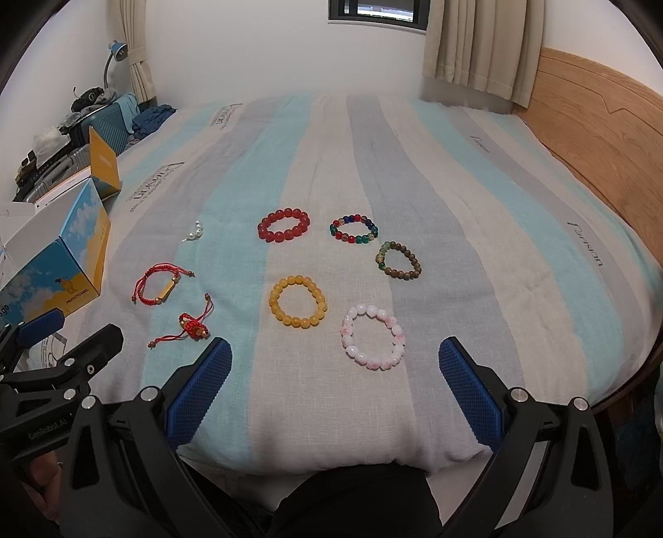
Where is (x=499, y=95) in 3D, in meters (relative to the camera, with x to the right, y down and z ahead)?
(0.843, -0.910, 0.897)

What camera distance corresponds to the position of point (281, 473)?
17.2 cm

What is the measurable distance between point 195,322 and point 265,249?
13.5 cm

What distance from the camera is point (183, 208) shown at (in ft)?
1.320

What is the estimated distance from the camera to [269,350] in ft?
0.772

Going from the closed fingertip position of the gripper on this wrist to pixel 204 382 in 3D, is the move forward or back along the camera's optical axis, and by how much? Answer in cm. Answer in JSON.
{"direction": "back", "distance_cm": 5.0}

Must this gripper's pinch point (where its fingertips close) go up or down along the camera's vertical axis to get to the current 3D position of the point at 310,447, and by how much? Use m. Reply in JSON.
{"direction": "down", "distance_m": 0.114}

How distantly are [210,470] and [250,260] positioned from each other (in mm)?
257

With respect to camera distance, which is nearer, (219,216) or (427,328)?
(427,328)

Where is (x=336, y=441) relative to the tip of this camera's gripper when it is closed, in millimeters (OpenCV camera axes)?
(-3, 109, 51)

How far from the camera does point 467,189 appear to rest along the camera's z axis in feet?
1.562

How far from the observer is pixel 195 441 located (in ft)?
0.552

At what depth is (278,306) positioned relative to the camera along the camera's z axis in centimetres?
26.8

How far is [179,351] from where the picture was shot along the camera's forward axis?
224mm

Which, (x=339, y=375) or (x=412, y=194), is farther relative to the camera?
(x=412, y=194)

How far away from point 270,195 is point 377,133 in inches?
18.87

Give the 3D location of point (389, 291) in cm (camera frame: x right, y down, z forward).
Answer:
(5.8, 2.6, 28.9)

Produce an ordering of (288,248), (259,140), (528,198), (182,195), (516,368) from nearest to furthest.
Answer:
(516,368)
(288,248)
(182,195)
(528,198)
(259,140)

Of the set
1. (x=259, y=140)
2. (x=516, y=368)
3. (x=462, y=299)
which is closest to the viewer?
(x=516, y=368)

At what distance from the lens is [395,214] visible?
1.281 ft

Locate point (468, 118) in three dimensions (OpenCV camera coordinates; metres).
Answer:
(0.602, -0.702, 0.918)

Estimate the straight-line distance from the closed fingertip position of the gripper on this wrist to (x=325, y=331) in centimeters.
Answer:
12.7

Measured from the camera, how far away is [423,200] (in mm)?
428

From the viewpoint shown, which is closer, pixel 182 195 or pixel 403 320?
pixel 403 320

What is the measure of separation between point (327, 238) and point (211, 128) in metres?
0.824

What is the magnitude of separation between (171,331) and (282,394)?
0.484 feet

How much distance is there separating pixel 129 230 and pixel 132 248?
6.7cm
